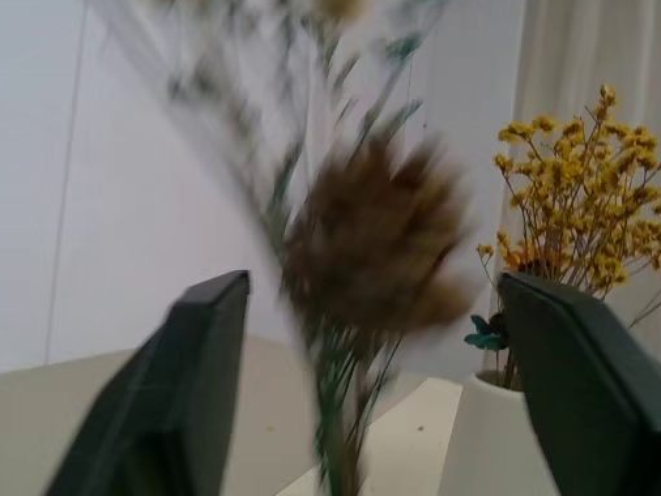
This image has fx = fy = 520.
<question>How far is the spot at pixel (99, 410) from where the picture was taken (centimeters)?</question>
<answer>The camera is 6.9 centimeters from the spot at pixel (99, 410).</answer>
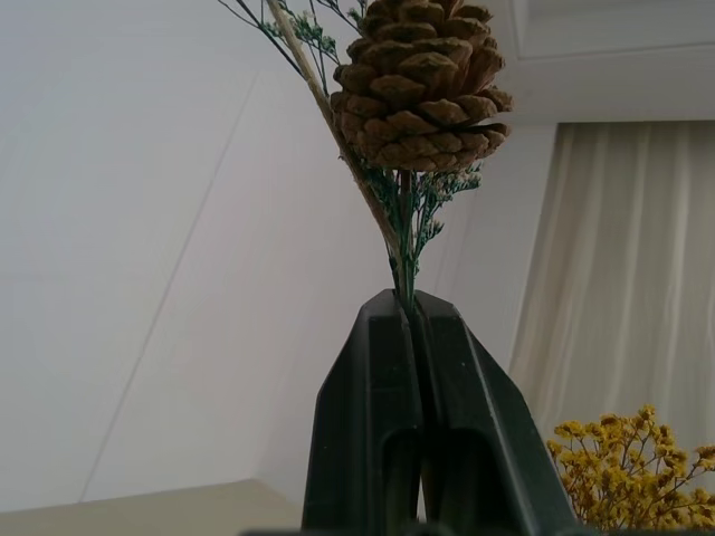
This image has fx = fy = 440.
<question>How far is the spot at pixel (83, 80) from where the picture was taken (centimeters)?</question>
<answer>The camera is 51.8 centimeters from the spot at pixel (83, 80).</answer>
